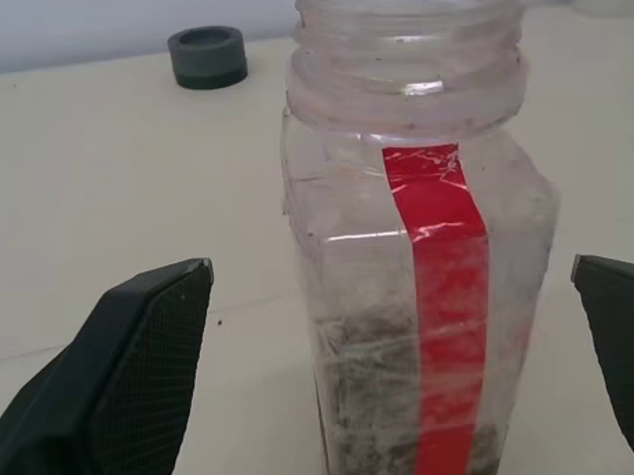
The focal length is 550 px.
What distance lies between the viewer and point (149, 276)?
89 mm

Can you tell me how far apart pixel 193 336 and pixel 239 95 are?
392 mm

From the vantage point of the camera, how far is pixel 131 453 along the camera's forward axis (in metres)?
0.068

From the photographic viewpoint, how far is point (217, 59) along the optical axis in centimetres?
46.1

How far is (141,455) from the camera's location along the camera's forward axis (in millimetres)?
70

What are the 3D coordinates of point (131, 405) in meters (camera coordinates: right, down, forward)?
(-0.023, 0.021, 0.068)

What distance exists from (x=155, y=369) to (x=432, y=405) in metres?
0.054

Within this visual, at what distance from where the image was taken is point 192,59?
0.458 metres

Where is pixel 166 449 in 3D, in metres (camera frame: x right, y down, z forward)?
(-0.021, 0.030, 0.077)

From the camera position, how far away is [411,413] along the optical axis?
0.339 ft

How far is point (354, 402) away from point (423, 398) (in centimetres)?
1.3

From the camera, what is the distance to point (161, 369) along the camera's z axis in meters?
0.077

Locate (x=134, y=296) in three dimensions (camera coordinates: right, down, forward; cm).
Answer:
(-2.5, 0.8, 7.7)

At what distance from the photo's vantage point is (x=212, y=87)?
1.554 feet

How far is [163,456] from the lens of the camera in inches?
3.03
